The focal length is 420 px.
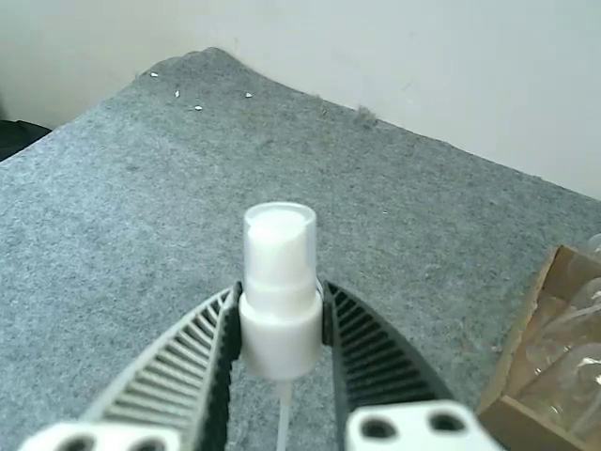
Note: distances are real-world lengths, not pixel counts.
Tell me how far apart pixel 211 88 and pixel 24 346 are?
0.37 meters

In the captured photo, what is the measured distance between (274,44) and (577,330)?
454 mm

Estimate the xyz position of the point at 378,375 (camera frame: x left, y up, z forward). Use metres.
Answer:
(-0.018, -0.032, 0.093)

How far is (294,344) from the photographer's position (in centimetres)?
11.8

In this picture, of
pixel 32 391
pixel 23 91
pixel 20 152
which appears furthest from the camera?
pixel 23 91

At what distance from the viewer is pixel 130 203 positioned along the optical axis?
0.41m

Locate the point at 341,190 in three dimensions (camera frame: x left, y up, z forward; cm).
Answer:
(-4.5, 3.9, 44.3)

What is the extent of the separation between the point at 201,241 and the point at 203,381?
0.996 ft

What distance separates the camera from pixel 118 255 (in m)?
0.37

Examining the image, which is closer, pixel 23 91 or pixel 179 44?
pixel 179 44

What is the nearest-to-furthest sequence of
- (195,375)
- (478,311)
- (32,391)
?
(195,375) → (32,391) → (478,311)

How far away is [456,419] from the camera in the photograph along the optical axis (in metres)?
0.08

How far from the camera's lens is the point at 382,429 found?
7.6 cm

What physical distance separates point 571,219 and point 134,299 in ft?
1.41

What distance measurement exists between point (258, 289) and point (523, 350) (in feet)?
0.98

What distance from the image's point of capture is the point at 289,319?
0.381 feet

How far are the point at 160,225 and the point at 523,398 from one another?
1.081 ft

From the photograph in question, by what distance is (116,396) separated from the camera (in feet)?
0.27

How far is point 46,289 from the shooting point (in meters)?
0.34

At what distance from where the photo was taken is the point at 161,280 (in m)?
0.35

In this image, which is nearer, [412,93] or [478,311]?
[478,311]

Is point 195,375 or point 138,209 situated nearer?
point 195,375

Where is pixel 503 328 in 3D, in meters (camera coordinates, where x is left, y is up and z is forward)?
(-0.167, -0.082, 0.346)
